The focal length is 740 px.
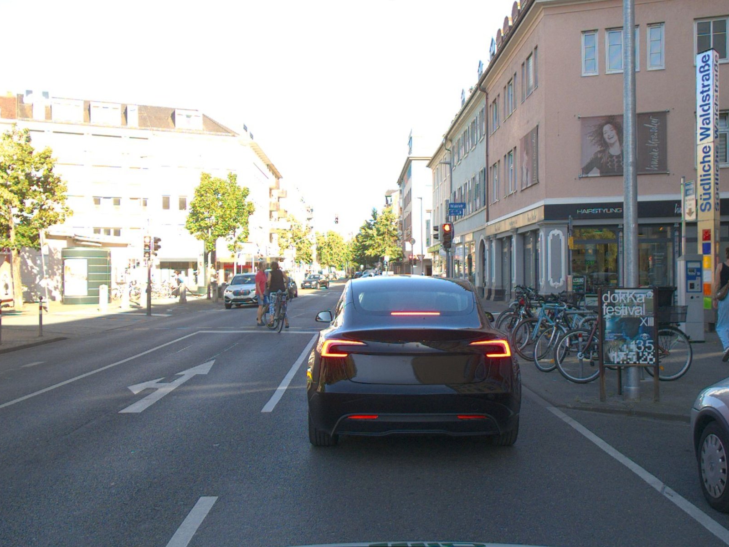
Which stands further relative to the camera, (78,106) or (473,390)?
(78,106)

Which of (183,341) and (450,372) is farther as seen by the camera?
(183,341)

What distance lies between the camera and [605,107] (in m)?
26.5

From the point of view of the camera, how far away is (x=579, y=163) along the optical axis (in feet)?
87.9

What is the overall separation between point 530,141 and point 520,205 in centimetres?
325

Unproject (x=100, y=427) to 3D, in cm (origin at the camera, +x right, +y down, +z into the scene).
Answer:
(-258, 143, 729)

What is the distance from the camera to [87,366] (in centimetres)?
1282

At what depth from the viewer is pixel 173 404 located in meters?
8.62

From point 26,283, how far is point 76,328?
20829 mm

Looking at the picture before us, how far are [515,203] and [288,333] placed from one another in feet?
57.4

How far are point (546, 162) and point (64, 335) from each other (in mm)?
17405

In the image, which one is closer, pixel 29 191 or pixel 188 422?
pixel 188 422

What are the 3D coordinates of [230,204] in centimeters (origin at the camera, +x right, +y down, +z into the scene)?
(-806, -397, 4452)

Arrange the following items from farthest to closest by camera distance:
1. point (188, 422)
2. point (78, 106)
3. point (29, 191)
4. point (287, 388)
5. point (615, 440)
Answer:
1. point (78, 106)
2. point (29, 191)
3. point (287, 388)
4. point (188, 422)
5. point (615, 440)

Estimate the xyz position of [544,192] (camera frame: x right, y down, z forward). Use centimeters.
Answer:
(677, -292, 2750)

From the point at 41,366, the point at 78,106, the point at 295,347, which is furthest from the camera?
the point at 78,106

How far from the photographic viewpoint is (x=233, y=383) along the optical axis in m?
10.2

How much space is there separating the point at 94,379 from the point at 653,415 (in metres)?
7.83

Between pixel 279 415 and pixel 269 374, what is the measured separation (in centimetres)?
326

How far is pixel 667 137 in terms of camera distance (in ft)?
84.4

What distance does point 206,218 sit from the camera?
44.3 m

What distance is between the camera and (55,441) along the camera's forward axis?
6.85 meters

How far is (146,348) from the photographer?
1549cm
